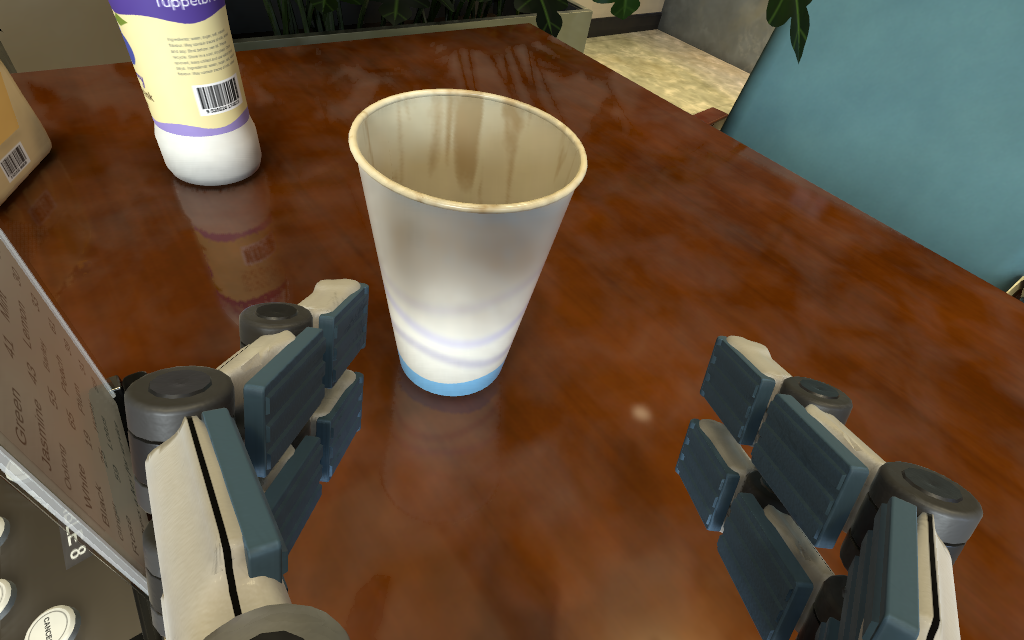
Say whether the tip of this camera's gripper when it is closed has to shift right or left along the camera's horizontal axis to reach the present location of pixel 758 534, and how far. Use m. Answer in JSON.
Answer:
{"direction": "right", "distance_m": 0.050}

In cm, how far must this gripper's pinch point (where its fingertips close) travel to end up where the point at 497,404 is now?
12.6

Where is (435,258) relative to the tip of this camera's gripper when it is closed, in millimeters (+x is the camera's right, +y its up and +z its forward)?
(-34, 45, 42)

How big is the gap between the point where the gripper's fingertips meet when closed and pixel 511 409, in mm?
125

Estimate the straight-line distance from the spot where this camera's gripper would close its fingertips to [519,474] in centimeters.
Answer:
11.0

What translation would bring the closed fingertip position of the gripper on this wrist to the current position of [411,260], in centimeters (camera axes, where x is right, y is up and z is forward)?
(-4.4, 4.5, 4.8)

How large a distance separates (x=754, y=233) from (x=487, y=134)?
0.28 meters

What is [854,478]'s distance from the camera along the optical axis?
0.307ft

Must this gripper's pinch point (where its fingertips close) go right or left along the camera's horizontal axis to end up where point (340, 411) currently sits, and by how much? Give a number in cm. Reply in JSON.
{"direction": "left", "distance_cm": 5.1}

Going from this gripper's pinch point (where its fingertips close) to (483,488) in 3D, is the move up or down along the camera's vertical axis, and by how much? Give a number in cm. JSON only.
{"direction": "down", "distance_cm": 5.5}

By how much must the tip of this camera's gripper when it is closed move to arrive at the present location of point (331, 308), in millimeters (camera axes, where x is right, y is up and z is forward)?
(-49, 25, -24)

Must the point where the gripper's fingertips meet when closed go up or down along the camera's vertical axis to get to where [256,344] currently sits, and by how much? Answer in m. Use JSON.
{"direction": "up", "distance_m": 0.017}

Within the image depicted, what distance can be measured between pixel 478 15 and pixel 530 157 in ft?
3.22

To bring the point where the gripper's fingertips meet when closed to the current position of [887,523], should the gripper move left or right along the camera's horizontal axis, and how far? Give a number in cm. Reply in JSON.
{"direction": "right", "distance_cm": 5.3}

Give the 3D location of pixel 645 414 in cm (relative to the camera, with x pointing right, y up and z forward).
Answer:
(7.2, -5.1, 28.0)

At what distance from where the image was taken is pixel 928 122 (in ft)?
2.25

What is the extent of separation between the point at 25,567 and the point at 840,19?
95.8cm

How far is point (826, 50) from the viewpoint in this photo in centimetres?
73.5

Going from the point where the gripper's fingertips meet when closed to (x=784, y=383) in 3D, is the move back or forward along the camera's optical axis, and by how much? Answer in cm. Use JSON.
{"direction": "back", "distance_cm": 2.4}

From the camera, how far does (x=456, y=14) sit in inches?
39.51
